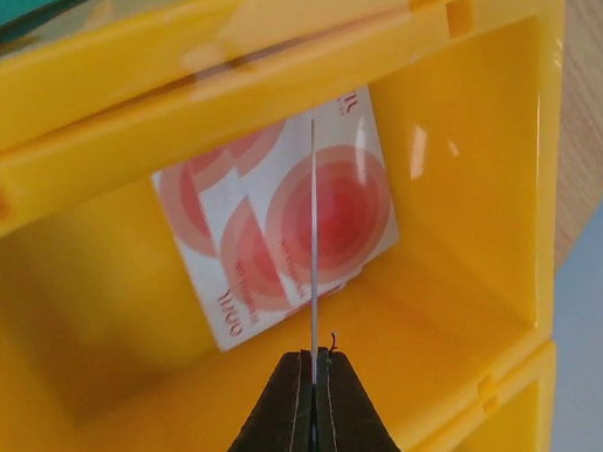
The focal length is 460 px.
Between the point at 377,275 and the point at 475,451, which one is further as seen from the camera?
the point at 475,451

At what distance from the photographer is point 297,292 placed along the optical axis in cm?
17.3

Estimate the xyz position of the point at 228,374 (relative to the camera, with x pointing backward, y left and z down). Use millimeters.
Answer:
(-166, 26, 53)

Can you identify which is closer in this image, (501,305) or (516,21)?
(516,21)

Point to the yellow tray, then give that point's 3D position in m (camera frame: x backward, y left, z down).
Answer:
(488,144), at (-0.130, -0.054, -0.023)

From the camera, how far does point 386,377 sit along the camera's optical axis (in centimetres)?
15.0

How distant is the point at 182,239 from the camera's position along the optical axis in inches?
5.68

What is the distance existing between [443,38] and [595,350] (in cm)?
29.3

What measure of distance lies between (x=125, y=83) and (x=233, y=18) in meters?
0.019

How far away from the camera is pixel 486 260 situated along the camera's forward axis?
0.502 feet

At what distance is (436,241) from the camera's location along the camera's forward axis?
0.171m

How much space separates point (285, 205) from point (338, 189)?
0.072ft

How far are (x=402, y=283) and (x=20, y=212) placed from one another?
0.142 meters

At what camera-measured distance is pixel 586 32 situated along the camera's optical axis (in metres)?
0.245

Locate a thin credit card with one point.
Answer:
(313, 238)

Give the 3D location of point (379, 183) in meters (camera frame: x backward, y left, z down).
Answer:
(-0.174, -0.030, -0.016)

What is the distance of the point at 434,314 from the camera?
16.4cm

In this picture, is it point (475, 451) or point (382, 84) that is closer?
point (382, 84)

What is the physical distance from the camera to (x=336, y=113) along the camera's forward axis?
0.507 feet
